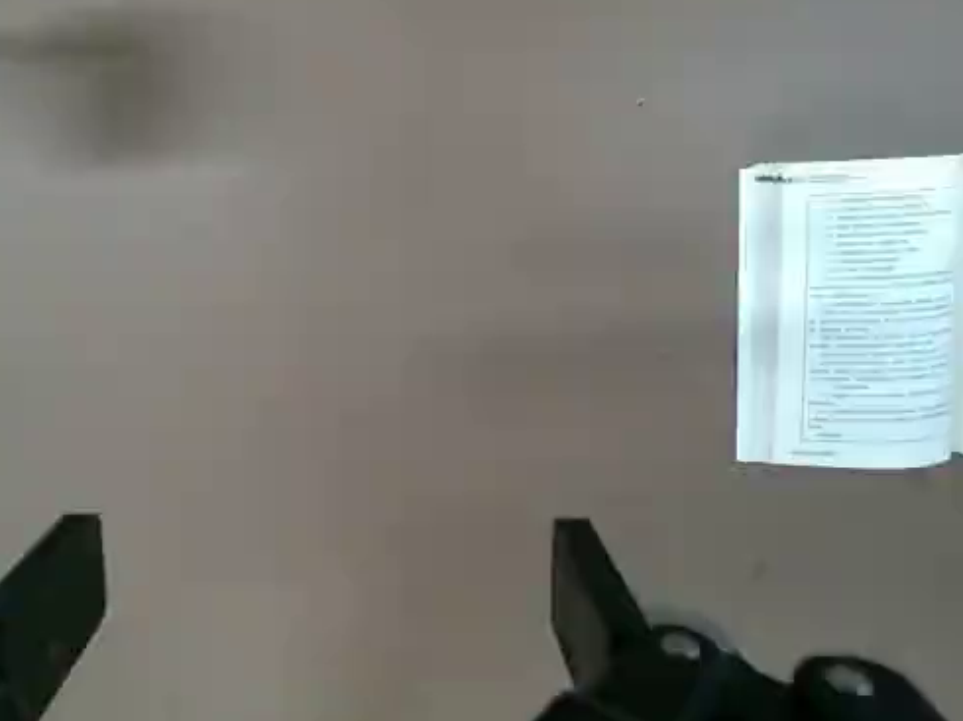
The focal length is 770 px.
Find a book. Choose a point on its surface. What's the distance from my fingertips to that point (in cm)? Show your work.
Where the fingertips would meet: at (332, 529), depth ~ 15.6 cm
Book: at (869, 256), depth ~ 56.4 cm
Forward = object depth - fingertip depth = 56.4 - 15.6 = 40.8 cm
Right of the fingertips ~ 37.9 cm
Down from the fingertips ~ -7.0 cm
Straight-line distance = sqrt(forward**2 + right**2 + down**2) = sqrt(40.8**2 + 37.9**2 + (-7.0)**2) = 56.1 cm
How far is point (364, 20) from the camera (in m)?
0.577
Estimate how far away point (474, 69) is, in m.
0.581
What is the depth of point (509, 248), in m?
0.599
